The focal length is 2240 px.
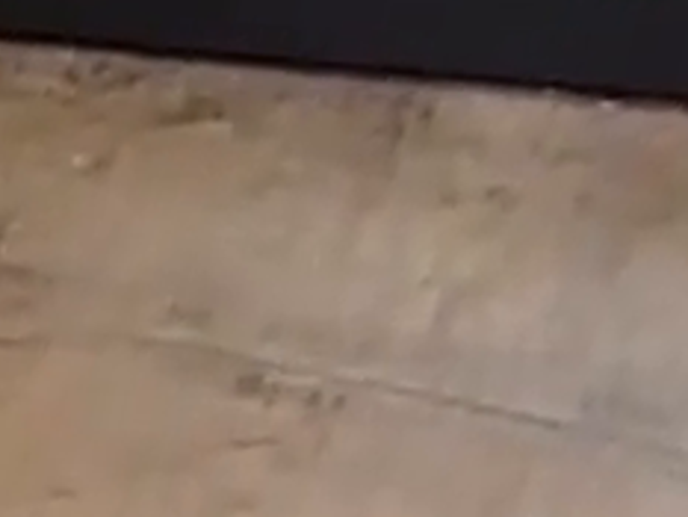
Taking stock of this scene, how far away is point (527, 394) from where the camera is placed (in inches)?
9.87

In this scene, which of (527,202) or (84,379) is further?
(527,202)

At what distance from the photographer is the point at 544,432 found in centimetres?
24.7

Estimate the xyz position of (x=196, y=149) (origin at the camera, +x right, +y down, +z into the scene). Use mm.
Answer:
(-19, -14, 283)

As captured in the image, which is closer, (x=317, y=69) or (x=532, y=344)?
(x=532, y=344)

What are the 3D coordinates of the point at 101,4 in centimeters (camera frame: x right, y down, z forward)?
(-3.2, -3.3, 29.1)

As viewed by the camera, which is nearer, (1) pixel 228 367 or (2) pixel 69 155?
(1) pixel 228 367

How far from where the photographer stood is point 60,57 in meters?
0.293

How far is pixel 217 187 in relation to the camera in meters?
0.277

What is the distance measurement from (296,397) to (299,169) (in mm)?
43

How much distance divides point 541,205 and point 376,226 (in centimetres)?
2.1

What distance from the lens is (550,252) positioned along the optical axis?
27.0 cm

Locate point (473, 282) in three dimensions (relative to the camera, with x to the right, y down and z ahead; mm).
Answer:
(15, 3, 265)

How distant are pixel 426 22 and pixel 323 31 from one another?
0.014 metres

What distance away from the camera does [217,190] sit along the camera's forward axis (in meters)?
0.277

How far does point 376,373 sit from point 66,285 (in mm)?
38

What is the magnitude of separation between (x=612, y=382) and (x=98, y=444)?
5.8cm

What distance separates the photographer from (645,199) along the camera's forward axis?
27.8 centimetres

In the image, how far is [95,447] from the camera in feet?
0.787

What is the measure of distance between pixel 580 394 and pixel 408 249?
0.029 metres

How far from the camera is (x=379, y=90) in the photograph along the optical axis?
291 millimetres
